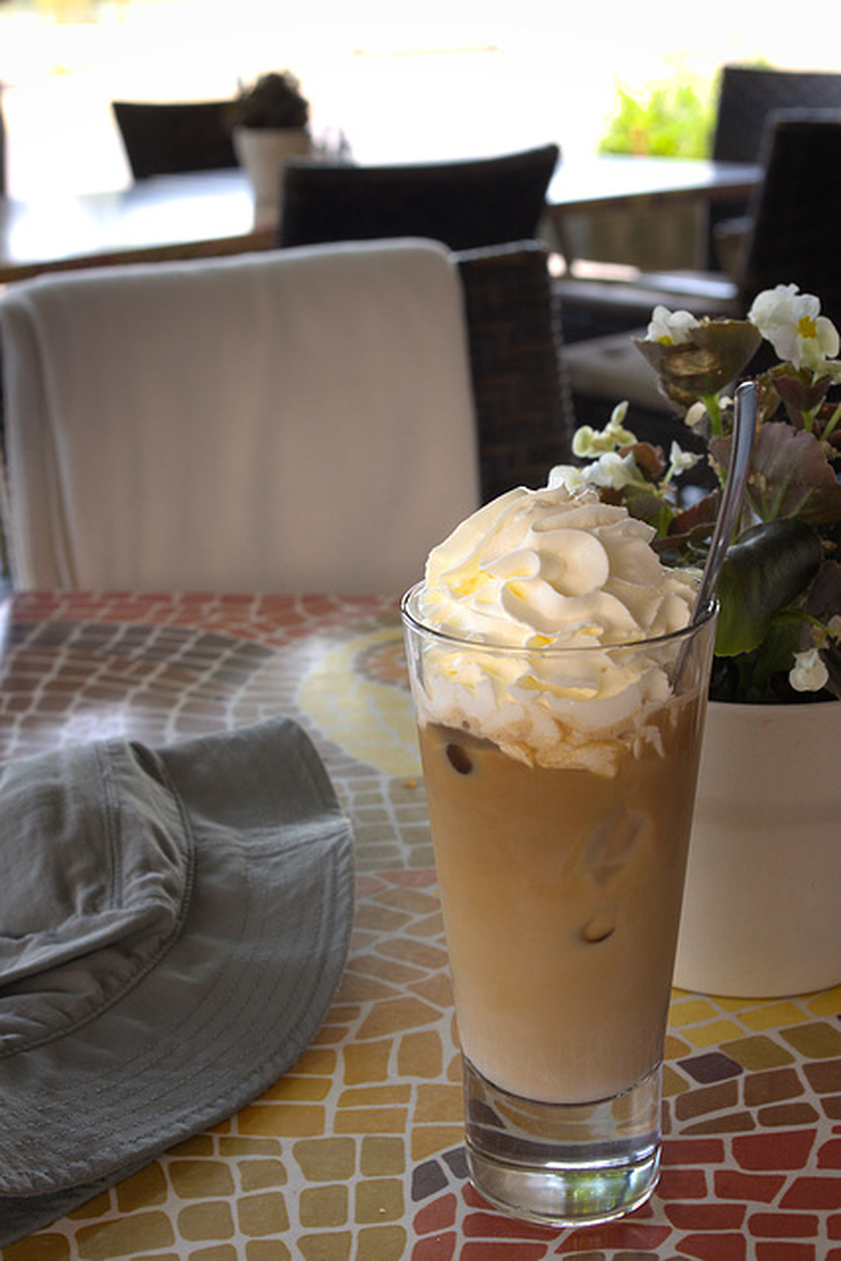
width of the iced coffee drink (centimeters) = 7
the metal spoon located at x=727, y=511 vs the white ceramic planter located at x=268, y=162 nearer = metal spoon
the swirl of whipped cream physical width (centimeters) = 7
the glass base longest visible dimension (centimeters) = 5
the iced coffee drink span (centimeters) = 20
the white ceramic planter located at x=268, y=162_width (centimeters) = 11
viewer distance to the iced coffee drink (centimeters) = 56
